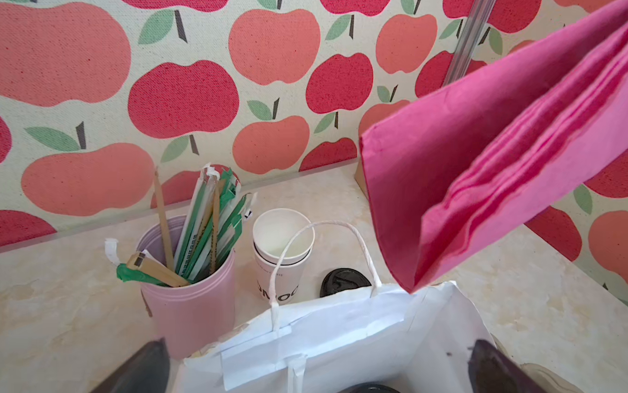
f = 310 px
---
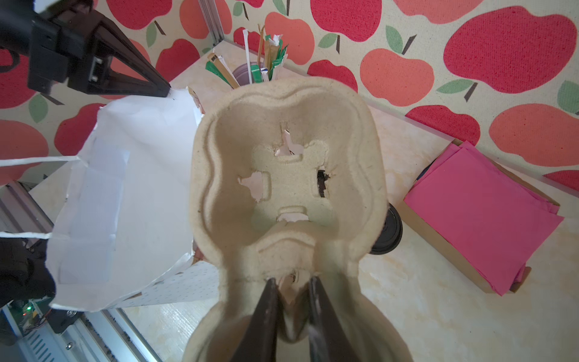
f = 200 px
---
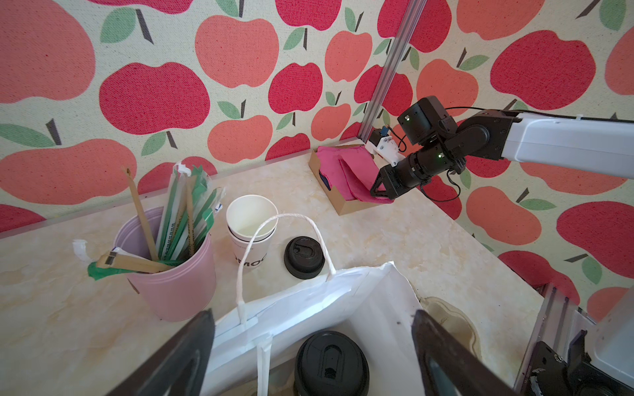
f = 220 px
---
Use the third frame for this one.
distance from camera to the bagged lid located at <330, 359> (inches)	10
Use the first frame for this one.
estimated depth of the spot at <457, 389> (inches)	10
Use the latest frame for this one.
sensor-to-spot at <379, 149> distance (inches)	19
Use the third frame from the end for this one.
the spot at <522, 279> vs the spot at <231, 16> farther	spot at <522, 279>
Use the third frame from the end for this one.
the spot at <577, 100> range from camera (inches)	5
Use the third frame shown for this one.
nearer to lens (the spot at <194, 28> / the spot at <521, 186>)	spot at <194, 28>
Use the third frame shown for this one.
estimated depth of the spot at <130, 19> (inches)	14
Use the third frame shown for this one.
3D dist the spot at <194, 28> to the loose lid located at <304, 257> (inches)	18
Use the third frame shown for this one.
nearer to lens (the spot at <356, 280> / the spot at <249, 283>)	spot at <356, 280>
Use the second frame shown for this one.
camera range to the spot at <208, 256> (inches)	4
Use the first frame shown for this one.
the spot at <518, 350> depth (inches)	20
